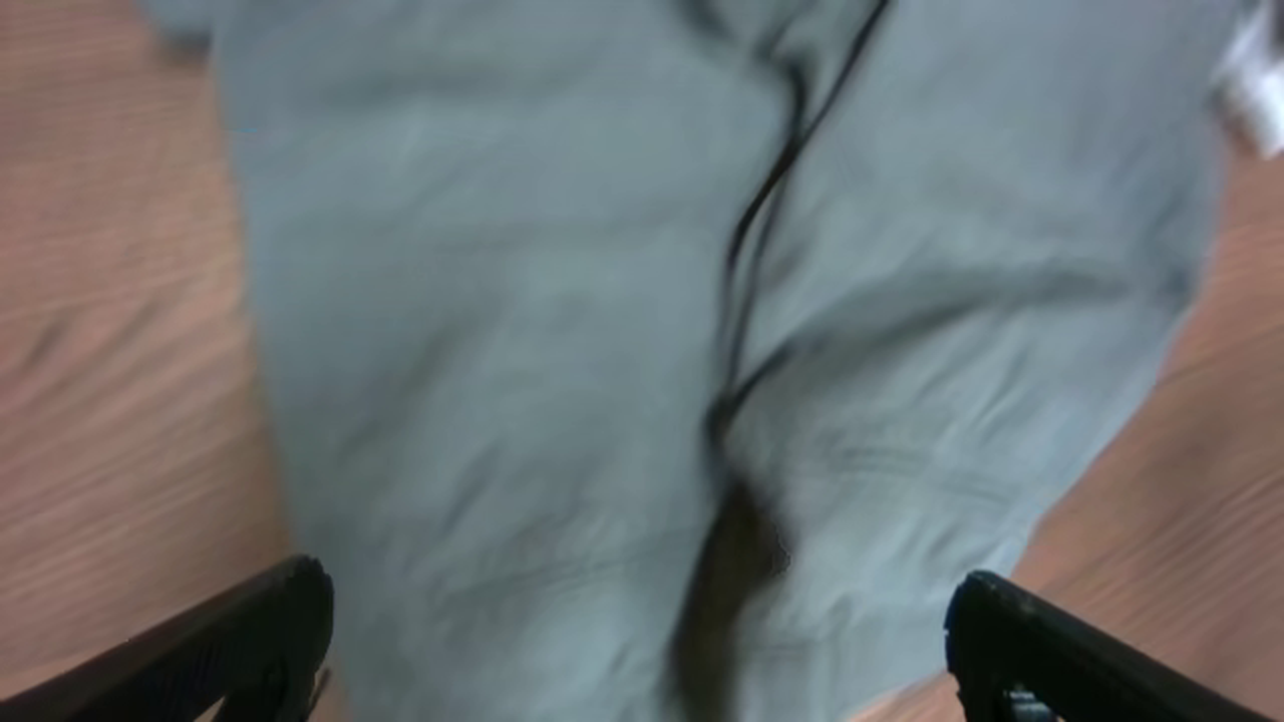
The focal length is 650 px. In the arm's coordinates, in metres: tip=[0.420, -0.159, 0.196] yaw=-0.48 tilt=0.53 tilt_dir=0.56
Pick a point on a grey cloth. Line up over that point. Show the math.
Grey cloth: pixel (506, 151)
Where the gripper would land: (513, 433)
Error right in the image ≈ -0.004 m
Error up in the image ≈ 0.125 m
Image right, in the arm's axes = (cos(yaw), sin(yaw)) = (cos(-0.48), sin(-0.48)) = (0.887, -0.462)
Image up, in the arm's axes = (-sin(yaw), cos(yaw)) = (0.462, 0.887)
Move = error right × image right + error up × image up = -0.004 × (0.887, -0.462) + 0.125 × (0.462, 0.887) = (0.054, 0.113) m
Target = tip + move = (0.420, -0.159) + (0.054, 0.113) = (0.474, -0.046) m
Length of the move = √(0.054² + 0.113²) = 0.125 m
Lined up before the move (within 0.02 m)? 0.125 ≥ 0.02, so no
